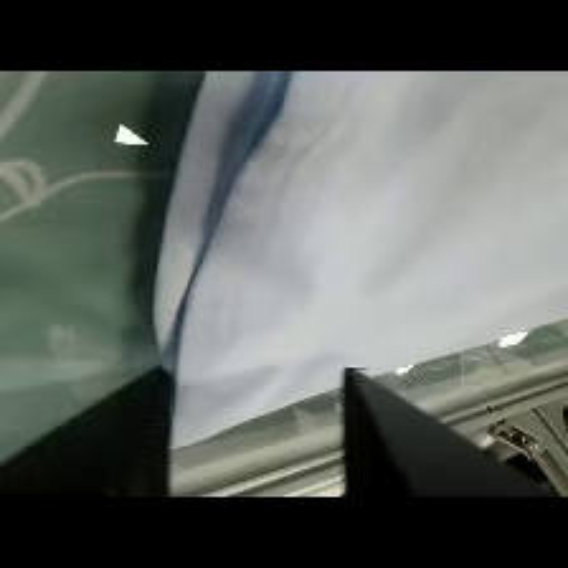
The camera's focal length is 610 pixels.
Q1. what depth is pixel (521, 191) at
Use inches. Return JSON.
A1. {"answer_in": 7.8}

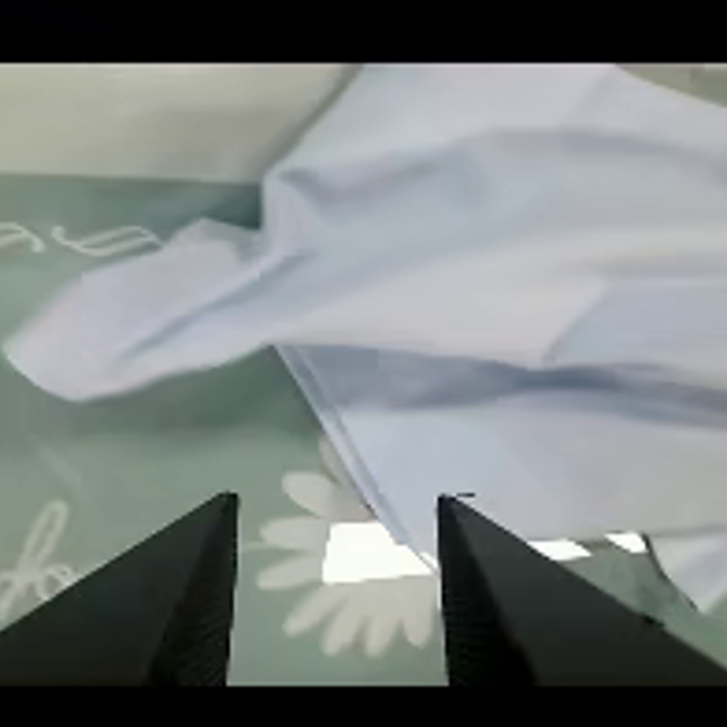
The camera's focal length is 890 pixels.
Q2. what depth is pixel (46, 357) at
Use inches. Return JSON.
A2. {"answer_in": 10.4}

